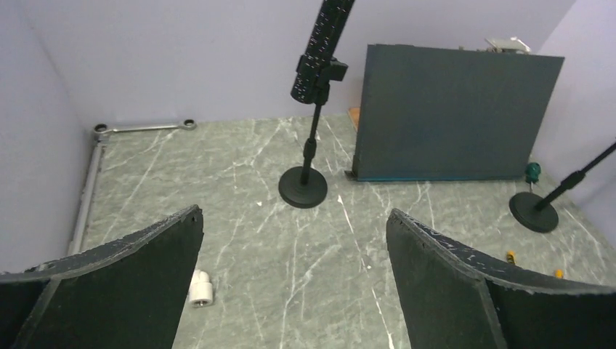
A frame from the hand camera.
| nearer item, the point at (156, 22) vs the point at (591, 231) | point at (156, 22) |
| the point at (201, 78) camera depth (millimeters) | 721 |
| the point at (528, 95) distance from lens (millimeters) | 699 |
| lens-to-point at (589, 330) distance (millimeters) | 46 |
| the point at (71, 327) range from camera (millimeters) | 66 |
